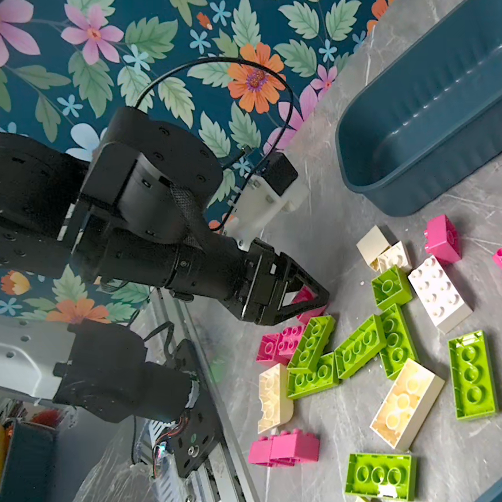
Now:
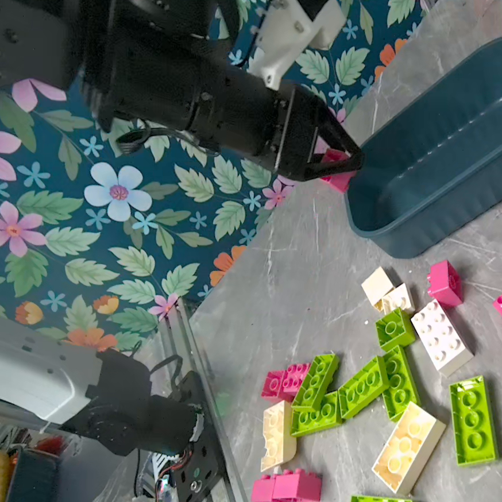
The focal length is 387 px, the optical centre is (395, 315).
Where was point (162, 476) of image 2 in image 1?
[159, 443]
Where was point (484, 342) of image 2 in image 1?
[483, 297]
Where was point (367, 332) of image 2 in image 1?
[363, 292]
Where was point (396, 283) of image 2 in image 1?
[392, 241]
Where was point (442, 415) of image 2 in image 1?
[441, 371]
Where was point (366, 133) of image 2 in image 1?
[358, 90]
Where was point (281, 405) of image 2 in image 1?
[276, 368]
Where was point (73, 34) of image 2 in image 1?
moved
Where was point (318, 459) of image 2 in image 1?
[315, 420]
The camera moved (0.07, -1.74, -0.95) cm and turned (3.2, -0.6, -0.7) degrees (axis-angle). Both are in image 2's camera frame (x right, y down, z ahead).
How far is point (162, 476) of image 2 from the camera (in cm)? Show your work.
Same point in image 1: (159, 443)
Lens distortion: small, but non-square pixels can throw off triangulation
Estimated depth ≈ 50.8 cm
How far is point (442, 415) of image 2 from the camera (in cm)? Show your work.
Same point in image 1: (441, 371)
Lens distortion: small, but non-square pixels can throw off triangulation
Estimated depth ≈ 33.9 cm
